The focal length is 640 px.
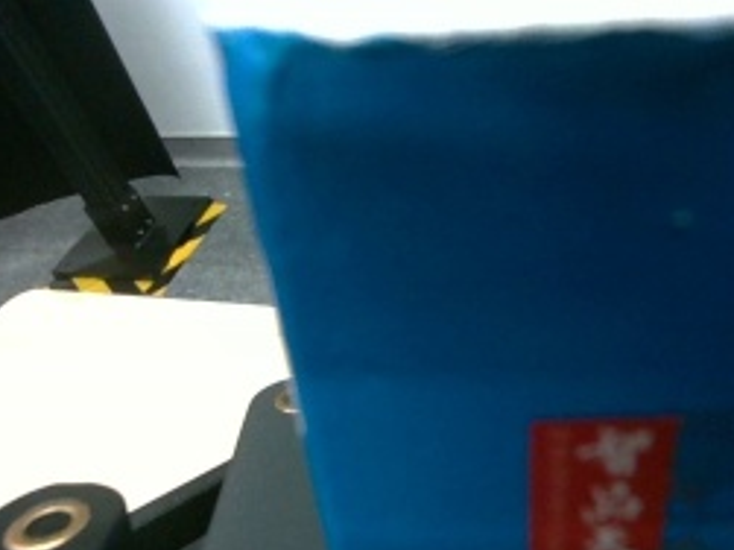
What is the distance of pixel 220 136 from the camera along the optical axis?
70.01 inches

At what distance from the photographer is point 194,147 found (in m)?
1.827

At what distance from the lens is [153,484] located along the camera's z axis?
0.426 metres

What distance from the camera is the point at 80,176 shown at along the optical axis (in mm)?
1543

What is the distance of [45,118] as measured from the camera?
144.8 centimetres

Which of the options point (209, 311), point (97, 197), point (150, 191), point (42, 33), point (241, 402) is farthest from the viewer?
point (150, 191)

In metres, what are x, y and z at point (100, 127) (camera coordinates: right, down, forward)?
(-0.585, -0.331, 1.506)

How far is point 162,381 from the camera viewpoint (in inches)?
19.20

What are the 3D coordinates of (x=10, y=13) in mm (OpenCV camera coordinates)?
(-689, -514, 1337)

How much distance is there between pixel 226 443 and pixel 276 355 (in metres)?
0.071

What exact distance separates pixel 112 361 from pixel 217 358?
0.088m

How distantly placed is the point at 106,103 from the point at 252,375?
1200mm

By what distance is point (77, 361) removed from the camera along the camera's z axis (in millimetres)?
527

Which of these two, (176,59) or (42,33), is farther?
(176,59)

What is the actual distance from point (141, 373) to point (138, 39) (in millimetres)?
1340

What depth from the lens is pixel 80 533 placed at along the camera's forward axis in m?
0.066

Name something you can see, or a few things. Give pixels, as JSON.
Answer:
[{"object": "blue book", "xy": [662, 299]}]

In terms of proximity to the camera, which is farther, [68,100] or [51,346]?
[68,100]
